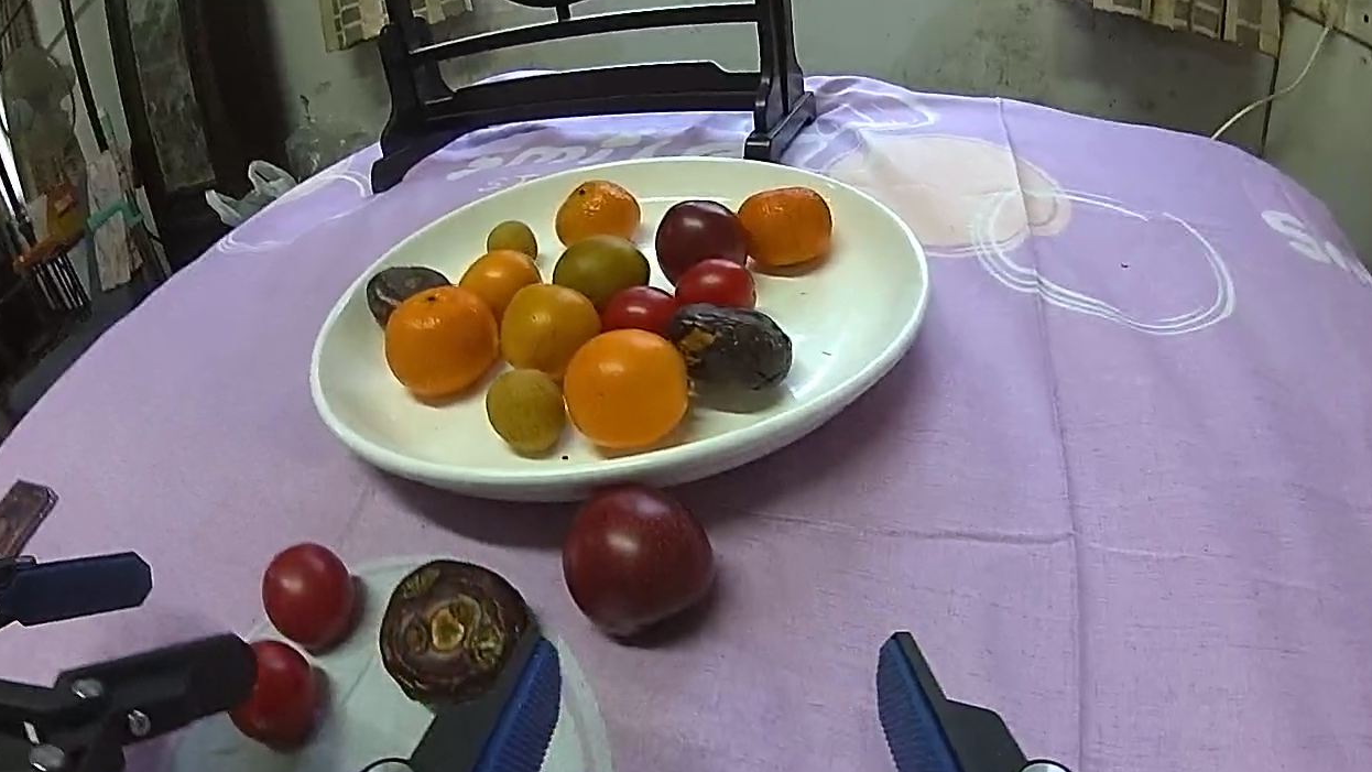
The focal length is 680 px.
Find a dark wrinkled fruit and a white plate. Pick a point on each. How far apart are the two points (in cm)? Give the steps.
Dark wrinkled fruit: pixel (726, 343), depth: about 21.3 cm
White plate: pixel (855, 313), depth: about 26.6 cm
Offset in the image plane: about 5.8 cm
Depth offset = 26.6 - 21.3 = 5.3 cm
Distance = sqrt(offset in the image plane^2 + depth offset^2) = sqrt(5.8^2 + 5.3^2) = 7.9 cm
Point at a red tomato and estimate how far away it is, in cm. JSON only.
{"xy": [309, 591], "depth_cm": 17.3}
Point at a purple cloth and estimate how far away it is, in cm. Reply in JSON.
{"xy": [1166, 492], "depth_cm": 19.4}
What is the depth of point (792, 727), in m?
0.159
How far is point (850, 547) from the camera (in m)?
0.197
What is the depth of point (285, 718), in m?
0.149
